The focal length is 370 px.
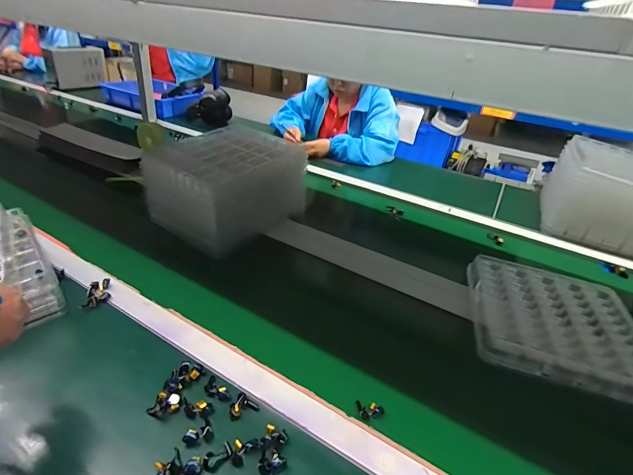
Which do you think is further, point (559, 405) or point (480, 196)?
point (480, 196)

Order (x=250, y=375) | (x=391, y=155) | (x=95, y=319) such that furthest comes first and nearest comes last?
1. (x=391, y=155)
2. (x=95, y=319)
3. (x=250, y=375)

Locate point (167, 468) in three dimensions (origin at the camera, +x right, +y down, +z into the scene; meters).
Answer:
(-0.165, 0.254, 0.405)

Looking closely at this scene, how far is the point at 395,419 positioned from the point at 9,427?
71.3 centimetres

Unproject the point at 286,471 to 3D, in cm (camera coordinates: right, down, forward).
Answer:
(-3.6, 26.6, 42.8)

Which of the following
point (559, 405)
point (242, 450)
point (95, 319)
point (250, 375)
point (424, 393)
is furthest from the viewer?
point (424, 393)

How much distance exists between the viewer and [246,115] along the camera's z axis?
57.06 inches

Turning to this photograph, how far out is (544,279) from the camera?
29.27 inches

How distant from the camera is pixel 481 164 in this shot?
2.570 meters

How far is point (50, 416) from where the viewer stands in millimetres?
471

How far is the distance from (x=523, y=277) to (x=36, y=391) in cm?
84.0

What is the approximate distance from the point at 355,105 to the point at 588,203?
77.4 cm

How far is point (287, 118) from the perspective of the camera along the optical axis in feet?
4.537

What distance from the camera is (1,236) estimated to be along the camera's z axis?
0.565 m

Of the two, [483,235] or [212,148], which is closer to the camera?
[212,148]

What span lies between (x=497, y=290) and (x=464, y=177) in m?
0.947

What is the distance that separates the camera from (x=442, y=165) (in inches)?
103.26

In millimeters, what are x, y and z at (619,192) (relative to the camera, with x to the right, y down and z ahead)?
(681, -105, 872)

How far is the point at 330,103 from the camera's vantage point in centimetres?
139.7

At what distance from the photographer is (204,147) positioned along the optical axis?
0.797 meters

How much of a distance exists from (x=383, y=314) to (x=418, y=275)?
12.8 cm

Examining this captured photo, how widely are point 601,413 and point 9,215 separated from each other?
3.653ft
